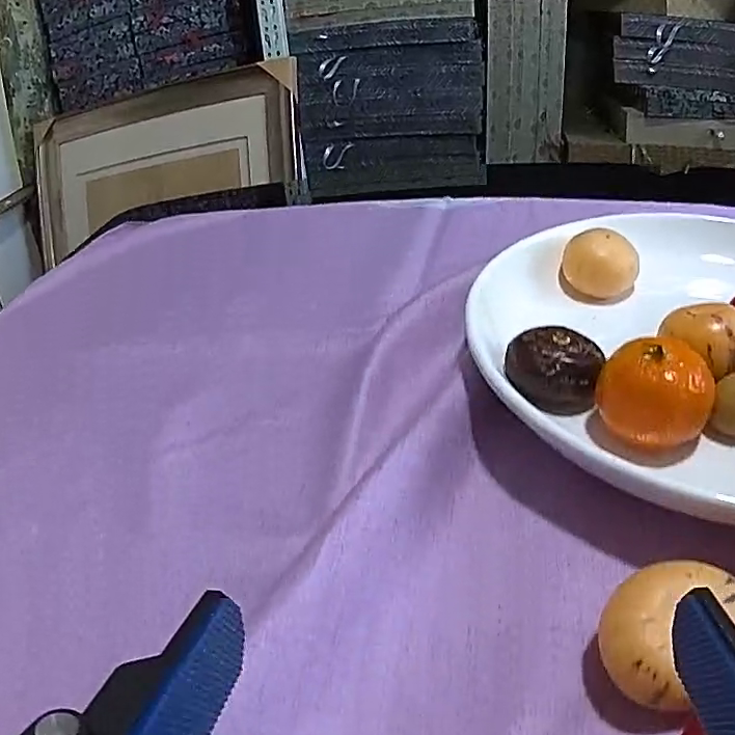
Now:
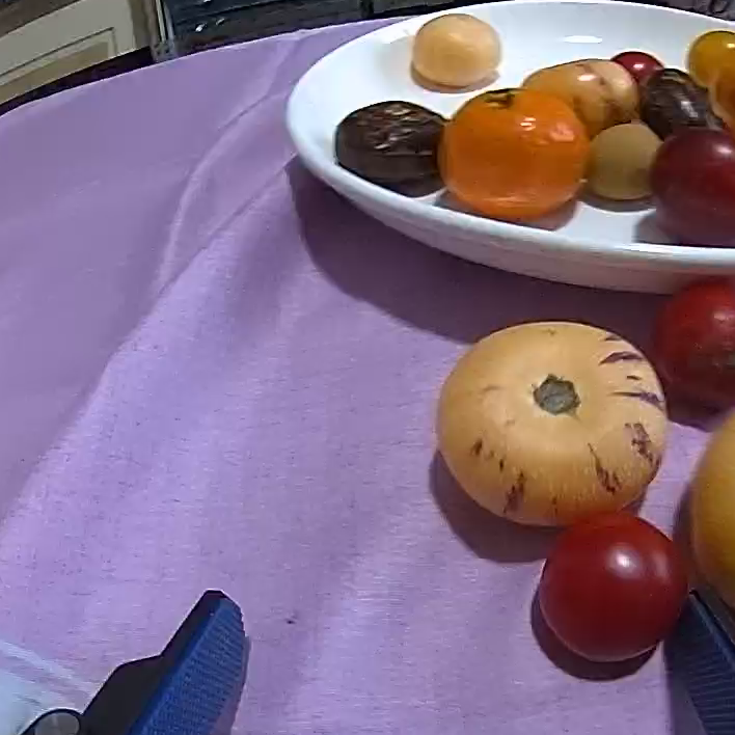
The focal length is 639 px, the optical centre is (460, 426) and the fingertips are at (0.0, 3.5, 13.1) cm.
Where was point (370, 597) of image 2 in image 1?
out of view
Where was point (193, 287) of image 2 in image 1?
[393, 480]
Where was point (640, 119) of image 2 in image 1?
out of view
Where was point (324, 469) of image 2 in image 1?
[494, 643]
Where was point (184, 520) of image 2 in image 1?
[380, 670]
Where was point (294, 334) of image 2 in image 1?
[468, 527]
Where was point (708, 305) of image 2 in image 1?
out of view
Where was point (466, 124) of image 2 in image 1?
[622, 371]
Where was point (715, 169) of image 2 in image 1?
out of view
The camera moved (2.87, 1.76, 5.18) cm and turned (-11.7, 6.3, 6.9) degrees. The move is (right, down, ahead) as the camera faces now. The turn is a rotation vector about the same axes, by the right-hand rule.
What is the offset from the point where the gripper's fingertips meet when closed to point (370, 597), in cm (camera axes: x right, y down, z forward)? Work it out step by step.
Match in image 1: out of view, so can't triangulate
Estimated depth ≈ 13.2 cm
Right of the camera = (x − centre x) × depth / focal length = (370 − 460) × 13.2 / 639 = -1.9 cm
Down from the camera = (y − centre y) × depth / focal length = (597 − 426) × 13.2 / 639 = 3.5 cm
Offset = (right, down, depth) − fingertips = (-1.9, 3.5, 13.2) − (0.0, 3.5, 13.1) = (-1.9, 0.0, 0.1) cm
Between the fingers? yes
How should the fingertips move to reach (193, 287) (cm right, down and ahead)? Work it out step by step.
Match in image 1: (393, 480)
Lens distortion: too large to triangulate
Estimated depth ≈ 17.2 cm
Right of the camera ≈ -7.8 cm
Down from the camera ≈ -4.1 cm
Offset = (right, down, depth) − fingertips = (-7.8, -4.1, 17.2) − (0.0, 3.5, 13.1) = (-7.8, -7.6, 4.1) cm
Between the fingers? no
